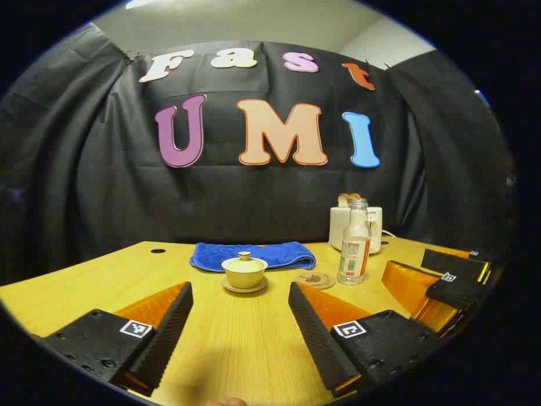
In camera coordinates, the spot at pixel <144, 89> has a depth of 566 mm.
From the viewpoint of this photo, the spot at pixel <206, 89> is 615 mm away.
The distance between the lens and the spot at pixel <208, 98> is 619 mm.
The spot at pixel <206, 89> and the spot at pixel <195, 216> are 611 mm apart.
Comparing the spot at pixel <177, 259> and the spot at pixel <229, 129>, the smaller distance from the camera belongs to the spot at pixel <177, 259>.
